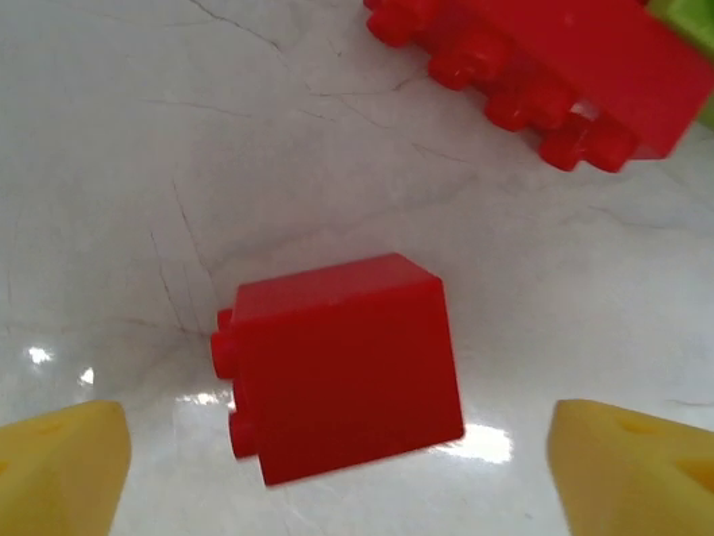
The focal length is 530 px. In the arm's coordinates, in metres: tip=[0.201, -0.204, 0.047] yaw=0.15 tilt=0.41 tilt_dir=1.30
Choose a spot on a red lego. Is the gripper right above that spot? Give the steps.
Red lego: at (334, 354)
Where the gripper would land: (337, 428)
Error right in the image ≈ 0.000 m
Error up in the image ≈ 0.014 m
Image right, in the arm's axes = (cos(yaw), sin(yaw)) = (cos(0.15), sin(0.15)) = (0.989, 0.149)
Image up, in the arm's axes = (-sin(yaw), cos(yaw)) = (-0.149, 0.989)
Move = error right * image right + error up * image up = 0.000 * (0.989, 0.149) + 0.014 * (-0.149, 0.989) = (-0.002, 0.014) m
Target = tip + move = (0.201, -0.204) + (-0.002, 0.014) = (0.199, -0.190) m
Length of the move = sqrt((-0.002)^2 + 0.014^2) = 0.014 m
Lined up (within 0.02 m)? 0.014 < 0.02, so yes
